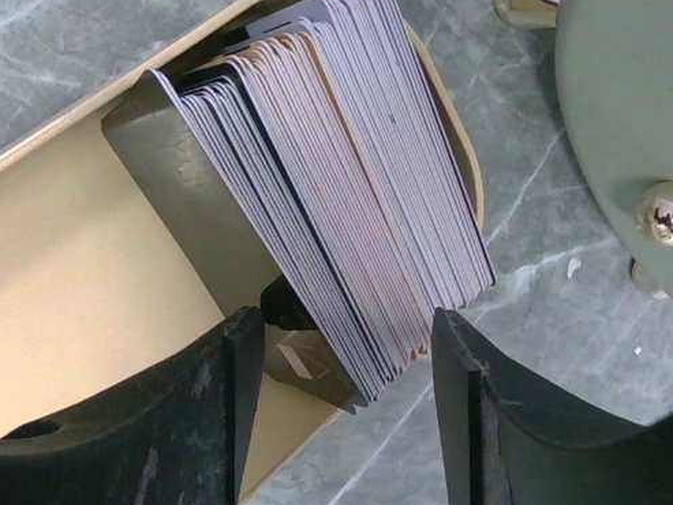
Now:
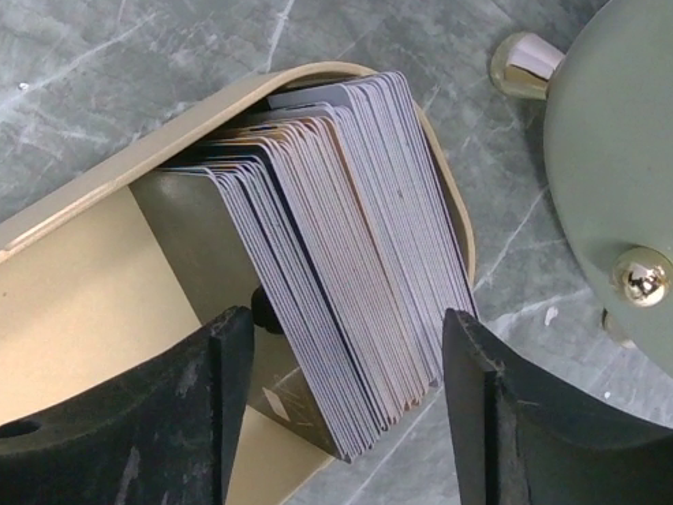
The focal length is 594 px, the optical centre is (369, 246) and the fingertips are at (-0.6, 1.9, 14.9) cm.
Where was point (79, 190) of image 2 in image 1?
[41, 127]
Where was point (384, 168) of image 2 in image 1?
[373, 91]
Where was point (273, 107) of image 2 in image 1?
[251, 33]
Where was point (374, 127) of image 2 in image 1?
[359, 44]
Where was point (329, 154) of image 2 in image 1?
[309, 75]
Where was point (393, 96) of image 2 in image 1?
[379, 9]
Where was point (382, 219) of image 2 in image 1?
[374, 147]
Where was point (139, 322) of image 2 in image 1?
[132, 279]
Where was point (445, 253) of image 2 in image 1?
[448, 189]
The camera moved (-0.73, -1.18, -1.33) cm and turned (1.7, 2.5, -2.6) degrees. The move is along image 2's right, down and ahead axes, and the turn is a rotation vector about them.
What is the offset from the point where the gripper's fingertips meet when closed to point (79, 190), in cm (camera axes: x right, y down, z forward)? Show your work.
Same point in image 1: (41, 127)
Lens distortion: small
With the camera's turn undone = (41, 127) rotated by (-1.7, -2.5, 2.6) degrees = (14, 127)
Disparity in x = 14 − 79 = -65 px
Pixels from centre = 14 − 369 = -355 px
Depth = (focal length × move right − pixels from centre × move ahead) / disparity = (594 × (-0.73) − (-355) × (-1.33)) / (-65) = (-433.62 − 472.15) / (-65) = -905.77 / (-65) = 13.9 cm
Right of the camera = (x − centre x) × depth / focal length = (79 − 369) × 13.9 / 594 = -6.8 cm
Down from the camera = (y − centre y) × depth / focal length = (190 − 246) × 13.9 / 594 = -1.3 cm
Offset = (right, down, depth) − fingertips = (-6.8, -1.3, 13.9) − (-0.6, 1.9, 14.9) = (-6.2, -3.2, -1.0) cm
Between the fingers? no
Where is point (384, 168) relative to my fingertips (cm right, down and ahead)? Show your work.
Same point in image 1: (373, 91)
Lens distortion: small
With the camera's turn undone = (373, 91) rotated by (-1.7, -2.5, 2.6) degrees = (354, 109)
Disparity in y = 109 − 168 = -59 px
Pixels from centre = 109 − 246 = -137 px
Depth = (focal length × move down − pixels from centre × move ahead) / disparity = (594 × (-1.18) − (-137) × (-1.33)) / (-59) = (-700.92 − 182.21) / (-59) = -883.13 / (-59) = 15.0 cm
Right of the camera = (x − centre x) × depth / focal length = (384 − 369) × 15.0 / 594 = 0.4 cm
Down from the camera = (y − centre y) × depth / focal length = (168 − 246) × 15.0 / 594 = -2.0 cm
Offset = (right, down, depth) − fingertips = (0.4, -2.0, 15.0) − (-0.6, 1.9, 14.9) = (1.0, -3.9, 0.1) cm
Between the fingers? no
